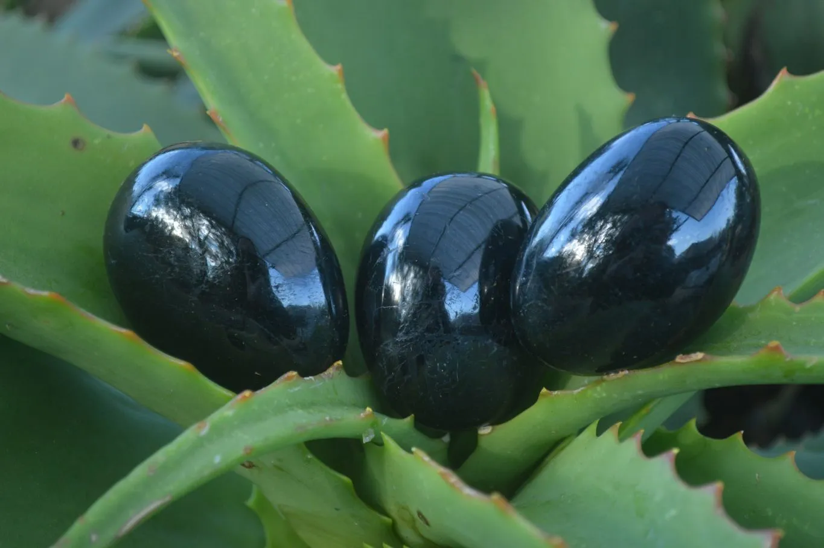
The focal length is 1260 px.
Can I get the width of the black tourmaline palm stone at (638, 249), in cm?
4 centimeters.
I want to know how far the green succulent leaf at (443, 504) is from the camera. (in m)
0.24 meters.
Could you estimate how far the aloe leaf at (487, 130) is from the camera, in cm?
32 centimeters.
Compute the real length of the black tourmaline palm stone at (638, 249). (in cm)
6 centimeters.
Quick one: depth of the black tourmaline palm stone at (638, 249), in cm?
25 centimeters.
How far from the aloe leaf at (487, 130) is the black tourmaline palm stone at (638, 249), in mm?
81 millimeters.
